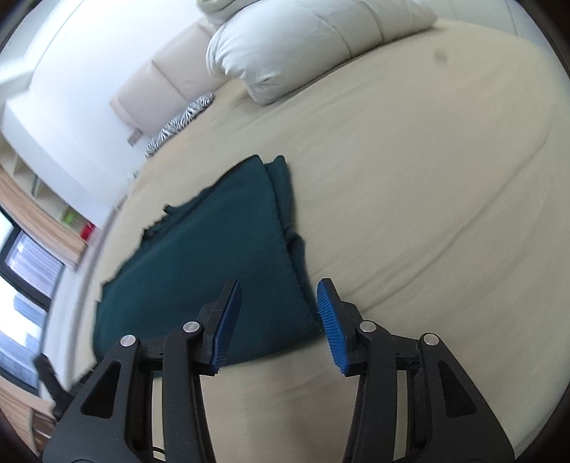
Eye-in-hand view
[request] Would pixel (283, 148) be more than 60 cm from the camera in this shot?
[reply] no
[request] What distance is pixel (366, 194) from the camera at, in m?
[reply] about 0.163 m
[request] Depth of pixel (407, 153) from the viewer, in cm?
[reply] about 16.0 cm
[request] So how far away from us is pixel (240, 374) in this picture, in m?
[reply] about 0.138 m
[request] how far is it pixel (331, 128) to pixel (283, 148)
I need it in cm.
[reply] about 6.9 cm
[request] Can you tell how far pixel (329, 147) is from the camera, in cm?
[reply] about 22.3 cm
